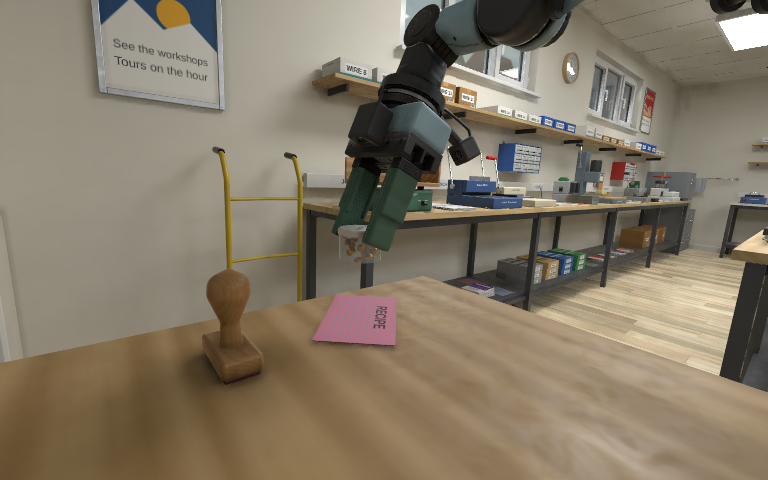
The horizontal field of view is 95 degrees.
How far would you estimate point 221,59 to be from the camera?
1.634 metres

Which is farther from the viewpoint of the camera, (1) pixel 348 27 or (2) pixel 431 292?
(1) pixel 348 27

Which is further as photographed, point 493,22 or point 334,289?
point 334,289

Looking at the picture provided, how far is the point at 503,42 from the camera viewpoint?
11.63 inches

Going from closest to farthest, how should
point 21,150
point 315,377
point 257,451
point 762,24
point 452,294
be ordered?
point 257,451 → point 315,377 → point 452,294 → point 21,150 → point 762,24

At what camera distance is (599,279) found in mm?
4008

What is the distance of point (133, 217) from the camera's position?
5.047 ft

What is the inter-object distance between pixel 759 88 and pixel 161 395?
846.8cm

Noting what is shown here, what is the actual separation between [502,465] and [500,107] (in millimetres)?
2884

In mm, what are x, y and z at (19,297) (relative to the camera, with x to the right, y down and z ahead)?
(-1402, 221, 1352)

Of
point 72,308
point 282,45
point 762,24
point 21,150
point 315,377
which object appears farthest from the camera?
point 762,24

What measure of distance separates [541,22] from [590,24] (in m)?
4.710

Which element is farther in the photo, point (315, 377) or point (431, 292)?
point (431, 292)

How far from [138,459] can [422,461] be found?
0.493ft

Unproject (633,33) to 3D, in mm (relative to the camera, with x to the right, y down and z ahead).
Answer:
(2971, -2459, 4187)

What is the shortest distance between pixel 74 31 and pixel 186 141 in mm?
513

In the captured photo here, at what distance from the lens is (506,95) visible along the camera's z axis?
10.175ft

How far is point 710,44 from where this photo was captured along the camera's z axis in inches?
173.49

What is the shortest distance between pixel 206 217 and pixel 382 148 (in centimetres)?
164.5

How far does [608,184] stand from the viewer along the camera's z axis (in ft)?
16.225

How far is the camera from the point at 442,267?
2934 millimetres

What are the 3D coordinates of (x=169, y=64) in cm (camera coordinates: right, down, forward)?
(-92.6, -75.8, 151.9)

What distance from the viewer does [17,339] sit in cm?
132.7
